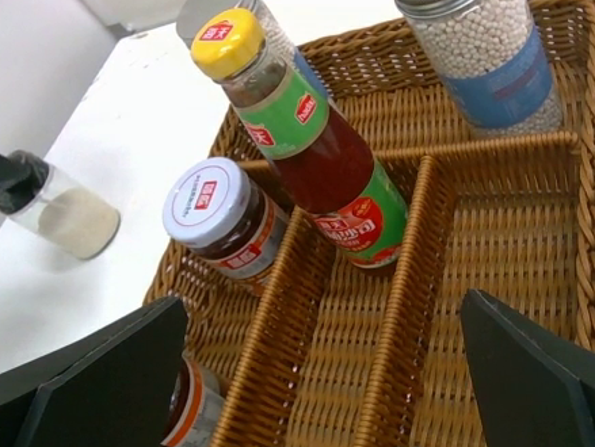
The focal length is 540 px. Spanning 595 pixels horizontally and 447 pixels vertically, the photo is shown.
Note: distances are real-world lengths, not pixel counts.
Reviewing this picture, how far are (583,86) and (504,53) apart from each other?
4.37 inches

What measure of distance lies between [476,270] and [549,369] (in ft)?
0.800

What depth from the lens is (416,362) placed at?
0.297 metres

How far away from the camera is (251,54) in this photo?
231mm

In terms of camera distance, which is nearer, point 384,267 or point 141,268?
point 384,267

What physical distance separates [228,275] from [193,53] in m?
0.167

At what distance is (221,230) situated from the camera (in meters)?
0.327

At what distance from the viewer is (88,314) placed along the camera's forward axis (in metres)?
0.510

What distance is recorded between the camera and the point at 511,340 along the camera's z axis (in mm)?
102

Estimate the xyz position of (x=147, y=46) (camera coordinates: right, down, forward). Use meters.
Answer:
(-0.212, -0.251, 0.779)

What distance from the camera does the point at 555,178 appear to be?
0.301m

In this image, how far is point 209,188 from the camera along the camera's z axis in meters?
0.342

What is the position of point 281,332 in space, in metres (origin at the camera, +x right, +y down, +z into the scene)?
(-0.010, 0.068, 0.332)

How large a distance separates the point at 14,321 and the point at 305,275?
374 millimetres

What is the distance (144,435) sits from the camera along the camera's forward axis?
0.119m

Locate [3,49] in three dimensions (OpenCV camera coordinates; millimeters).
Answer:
(-413, -245, 785)

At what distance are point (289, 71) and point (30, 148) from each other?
0.686m

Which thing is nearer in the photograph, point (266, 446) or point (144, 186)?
point (266, 446)

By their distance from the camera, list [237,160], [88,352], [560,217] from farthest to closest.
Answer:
[237,160] → [560,217] → [88,352]

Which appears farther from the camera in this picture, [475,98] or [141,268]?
[141,268]

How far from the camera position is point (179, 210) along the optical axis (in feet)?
1.134

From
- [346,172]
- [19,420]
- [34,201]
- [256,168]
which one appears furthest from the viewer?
[34,201]

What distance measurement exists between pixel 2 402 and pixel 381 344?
0.211 m
